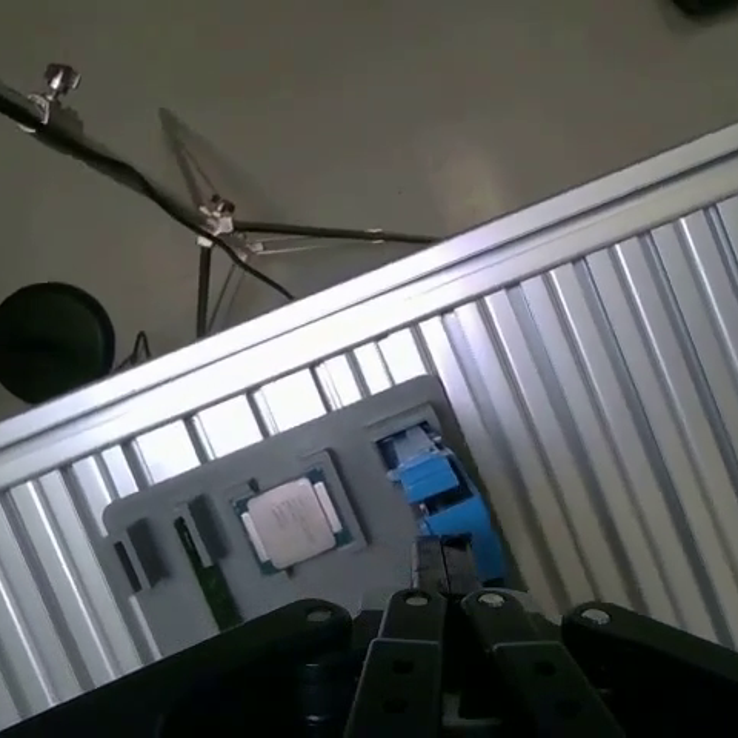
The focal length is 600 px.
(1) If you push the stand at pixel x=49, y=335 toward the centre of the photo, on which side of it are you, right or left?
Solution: left
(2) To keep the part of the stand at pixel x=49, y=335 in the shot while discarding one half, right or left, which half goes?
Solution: right
